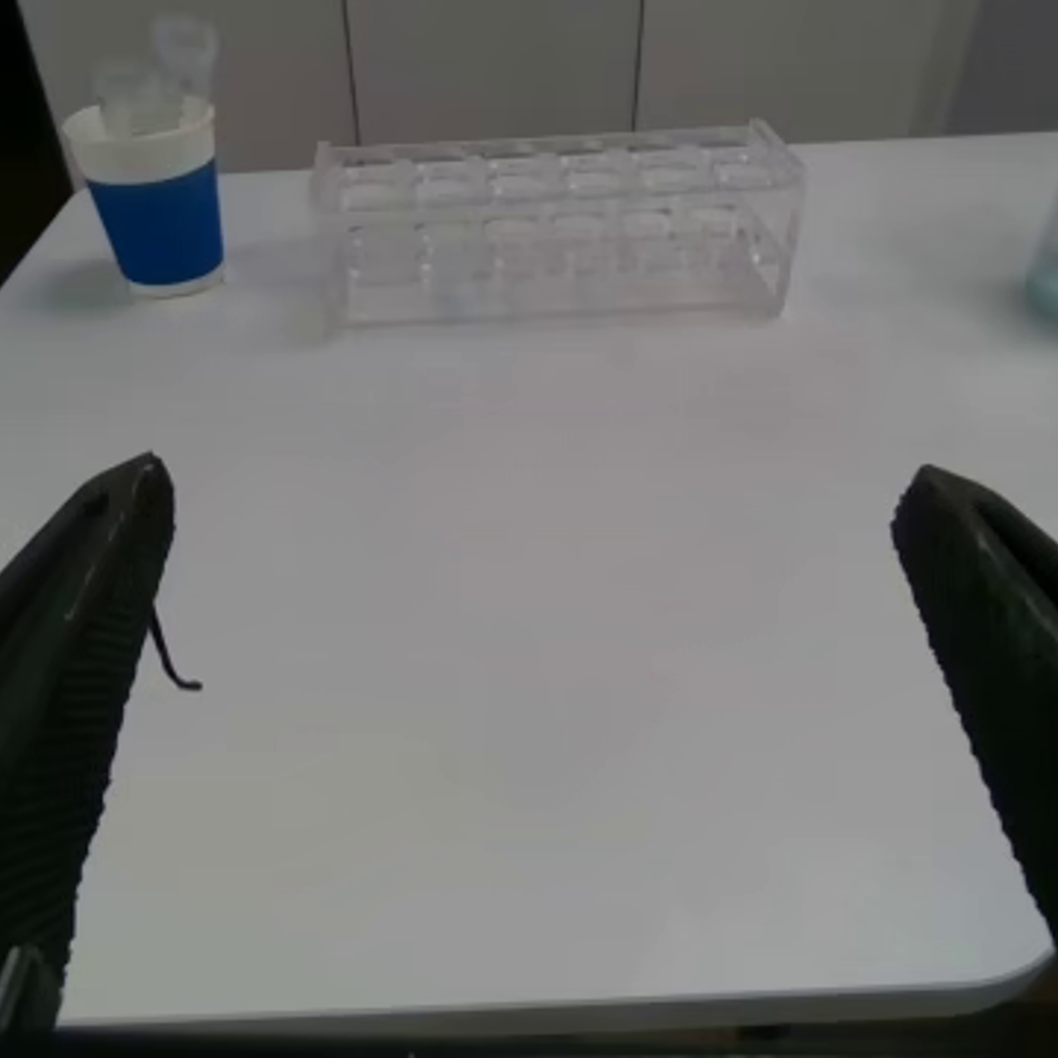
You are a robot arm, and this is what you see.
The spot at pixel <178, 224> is 0.043 m above the table.
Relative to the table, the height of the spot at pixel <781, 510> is 0.000 m.
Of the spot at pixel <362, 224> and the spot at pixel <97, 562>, the spot at pixel <362, 224> is lower.
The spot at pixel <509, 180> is 0.063 m above the table.
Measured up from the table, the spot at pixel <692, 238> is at 0.039 m.
